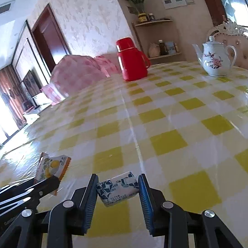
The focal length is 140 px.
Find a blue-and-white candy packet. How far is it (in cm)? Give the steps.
Position in the image: (117, 187)
Edge pixels: (99, 196), (137, 182)
Apparent size = √((137 − 99)² + (196 − 182)²) = 40 px
Actual size ≈ 3.3 cm
Depth = focal length × actual size / apparent size = 140 × 3.3 / 40 = 11.6 cm
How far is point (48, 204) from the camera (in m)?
0.210
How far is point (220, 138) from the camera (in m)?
0.195
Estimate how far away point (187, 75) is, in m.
0.503
